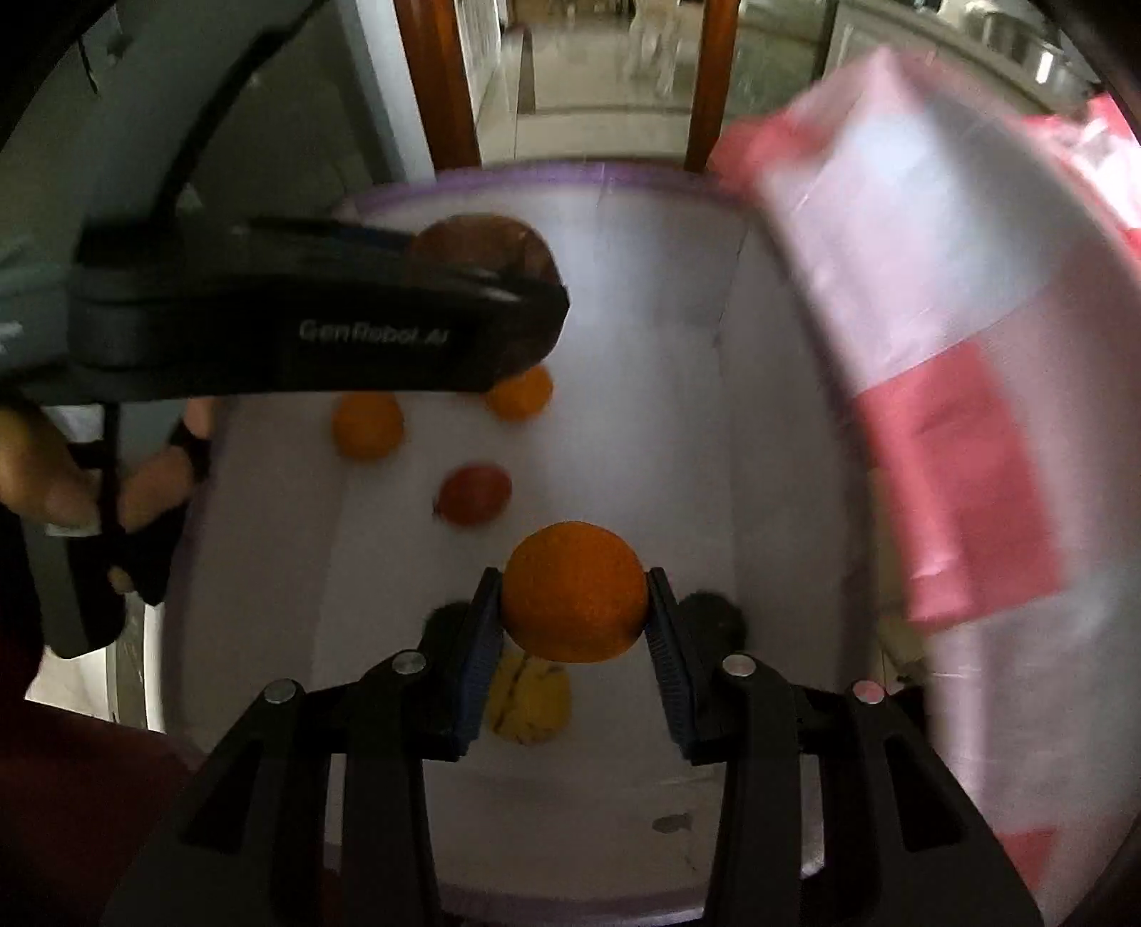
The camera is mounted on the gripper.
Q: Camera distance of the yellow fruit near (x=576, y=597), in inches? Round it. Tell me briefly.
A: 4 in from the camera.
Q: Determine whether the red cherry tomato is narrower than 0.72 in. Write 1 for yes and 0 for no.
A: 0
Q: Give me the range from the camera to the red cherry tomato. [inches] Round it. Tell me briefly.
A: I'd estimate 9 in.
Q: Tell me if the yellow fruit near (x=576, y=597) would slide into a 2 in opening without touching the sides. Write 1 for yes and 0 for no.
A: 1
